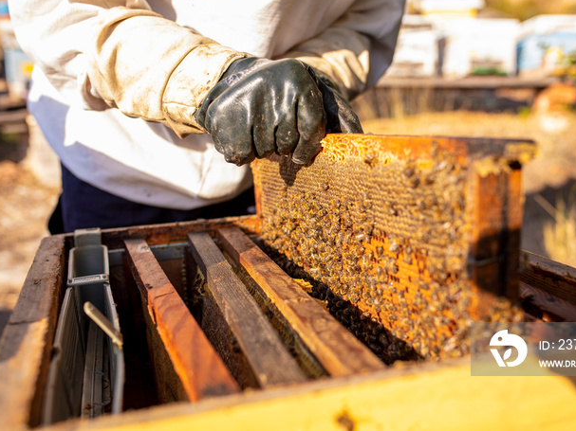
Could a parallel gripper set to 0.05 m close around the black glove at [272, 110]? No.
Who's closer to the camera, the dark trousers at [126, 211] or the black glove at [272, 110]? black glove
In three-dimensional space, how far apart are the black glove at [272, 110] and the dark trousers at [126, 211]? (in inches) 20.6
